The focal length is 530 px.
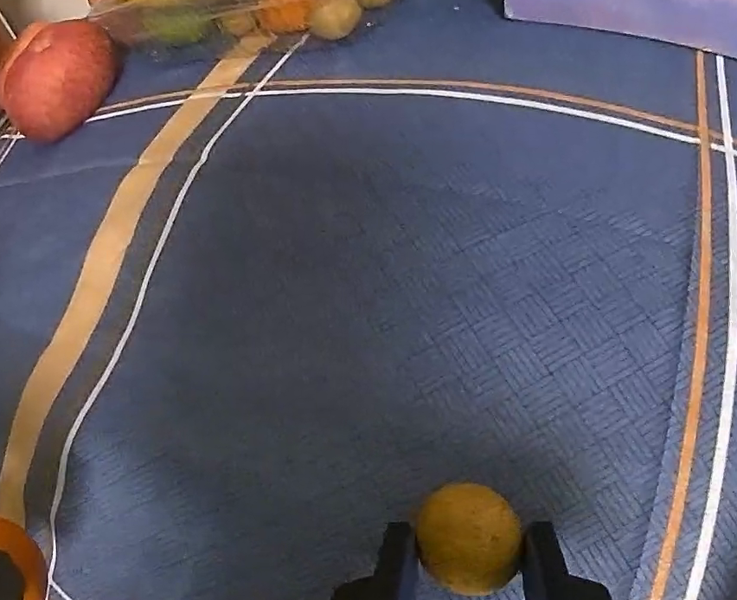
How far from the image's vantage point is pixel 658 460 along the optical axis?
115 mm

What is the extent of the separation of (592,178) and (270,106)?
14.0 centimetres

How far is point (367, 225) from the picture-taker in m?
0.174

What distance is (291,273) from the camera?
0.173 m

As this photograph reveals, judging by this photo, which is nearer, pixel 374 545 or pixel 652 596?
pixel 652 596

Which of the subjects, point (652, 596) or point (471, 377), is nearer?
point (652, 596)

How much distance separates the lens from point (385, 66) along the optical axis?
218 mm

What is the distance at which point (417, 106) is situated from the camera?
197mm

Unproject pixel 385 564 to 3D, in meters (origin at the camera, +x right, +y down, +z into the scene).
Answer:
(0.002, 0.051, 0.094)

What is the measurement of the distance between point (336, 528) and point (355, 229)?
3.68 inches

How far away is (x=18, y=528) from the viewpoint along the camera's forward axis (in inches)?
4.47

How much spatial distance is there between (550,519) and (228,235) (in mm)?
144

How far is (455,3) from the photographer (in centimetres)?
23.6

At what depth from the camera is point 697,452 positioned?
11.2 centimetres

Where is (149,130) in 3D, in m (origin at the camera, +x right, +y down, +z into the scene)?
(-0.114, -0.090, 0.248)

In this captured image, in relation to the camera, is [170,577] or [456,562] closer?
[456,562]

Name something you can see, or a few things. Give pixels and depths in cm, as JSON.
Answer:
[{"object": "small tan round fruit", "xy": [469, 538], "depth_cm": 10.4}]

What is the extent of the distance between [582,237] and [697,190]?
47 millimetres
